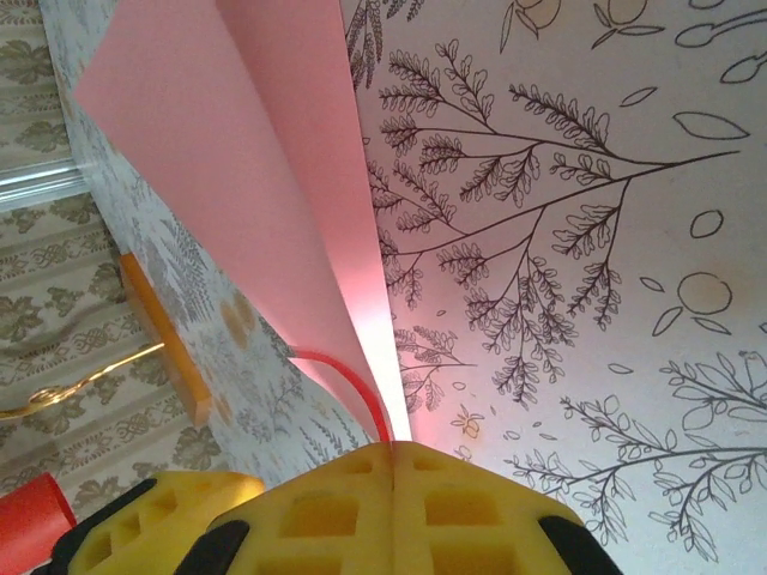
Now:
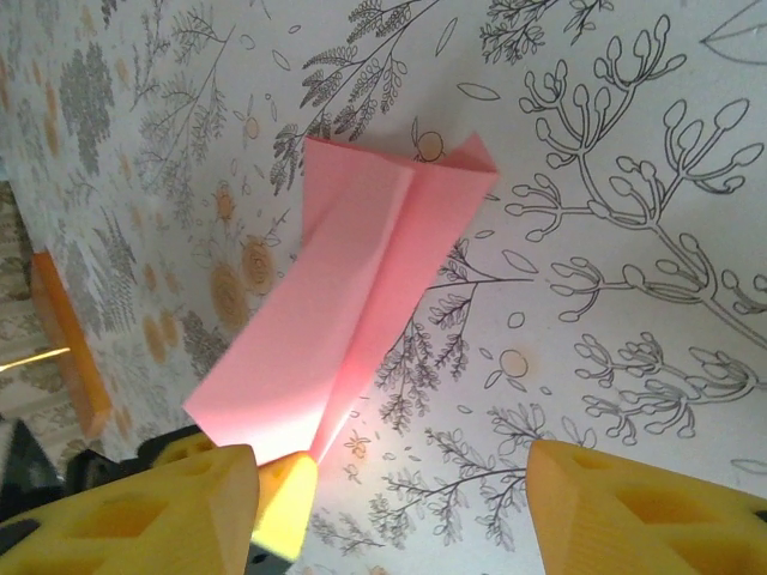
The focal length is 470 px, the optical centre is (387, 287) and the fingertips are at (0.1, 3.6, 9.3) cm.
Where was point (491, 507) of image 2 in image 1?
[675, 500]
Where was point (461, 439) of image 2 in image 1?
[618, 409]
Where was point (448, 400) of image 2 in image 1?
[593, 358]
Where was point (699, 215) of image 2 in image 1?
out of view
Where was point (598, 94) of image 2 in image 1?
out of view
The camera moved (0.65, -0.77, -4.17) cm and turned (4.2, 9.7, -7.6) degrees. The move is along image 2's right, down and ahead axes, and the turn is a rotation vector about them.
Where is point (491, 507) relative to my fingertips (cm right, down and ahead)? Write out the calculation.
In image 1: (675, 500)
Lens distortion: small
Corrected for the turn = (675, 500) rotated by (-4.2, -9.7, 7.6) degrees = (553, 554)
Disparity in x = 553 - 491 = 62 px
Pixels from centre = 553 - 387 = 166 px
Depth = (focal length × move right - pixels from centre × move ahead) / disparity = (470 × 0.65 - 166 × (-4.17)) / 62 = (305.5 - (-692.22)) / 62 = 997.72 / 62 = 16.1 cm
Right of the camera = (x - centre x) × depth / focal length = (491 - 387) × 16.1 / 470 = 3.6 cm
Down from the camera = (y - centre y) × depth / focal length = (507 - 287) × 16.1 / 470 = 7.5 cm
Offset = (right, down, depth) - fingertips = (3.6, 7.5, 16.1) - (0.1, 3.6, 9.3) = (3.5, 3.9, 6.8) cm
Is that point where the fingertips would close? no
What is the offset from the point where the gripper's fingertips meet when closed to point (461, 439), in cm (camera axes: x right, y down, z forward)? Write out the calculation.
In image 1: (618, 409)
Lens distortion: small
Corrected for the turn = (618, 409) rotated by (-4.2, -9.7, 7.6) degrees = (511, 461)
Disparity in x = 511 - 461 = 50 px
Pixels from centre = 511 - 387 = 124 px
Depth = (focal length × move right - pixels from centre × move ahead) / disparity = (470 × 0.65 - 124 × (-4.17)) / 50 = (305.5 - (-517.08)) / 50 = 822.58 / 50 = 16.5 cm
Right of the camera = (x - centre x) × depth / focal length = (461 - 387) × 16.5 / 470 = 2.6 cm
Down from the camera = (y - centre y) × depth / focal length = (439 - 287) × 16.5 / 470 = 5.3 cm
Offset = (right, down, depth) - fingertips = (2.6, 5.3, 16.5) - (0.1, 3.6, 9.3) = (2.5, 1.7, 7.2) cm
Is that point where the fingertips would close? no
